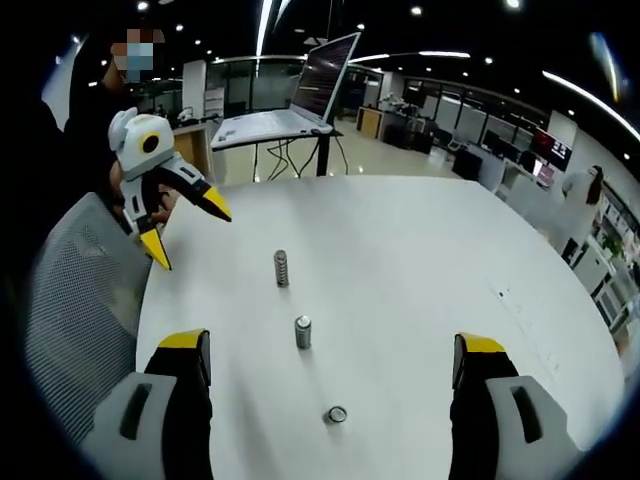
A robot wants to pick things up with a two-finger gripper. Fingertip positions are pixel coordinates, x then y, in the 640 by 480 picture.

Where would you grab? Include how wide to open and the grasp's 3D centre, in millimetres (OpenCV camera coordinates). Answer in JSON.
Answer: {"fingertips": [[260, 272], [302, 267]], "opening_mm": 54, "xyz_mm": [-60, 33, 265]}

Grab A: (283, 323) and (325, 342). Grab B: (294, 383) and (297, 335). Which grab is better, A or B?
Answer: A

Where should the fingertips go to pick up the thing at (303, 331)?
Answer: [[284, 334], [320, 335]]

